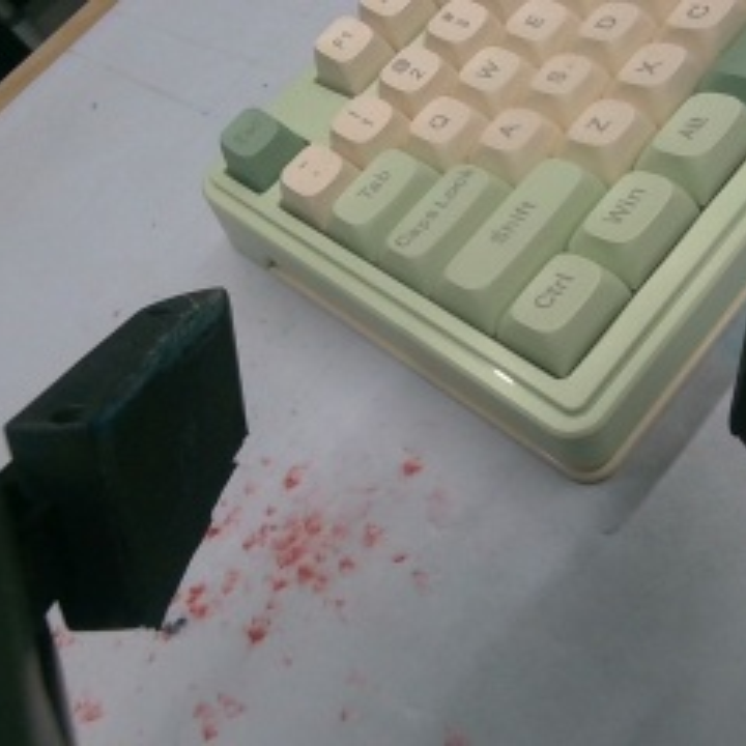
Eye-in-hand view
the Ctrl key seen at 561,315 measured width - 2.2 centimetres.
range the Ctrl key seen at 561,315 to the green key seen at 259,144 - 10.1 centimetres.
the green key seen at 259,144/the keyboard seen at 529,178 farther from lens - The green key.
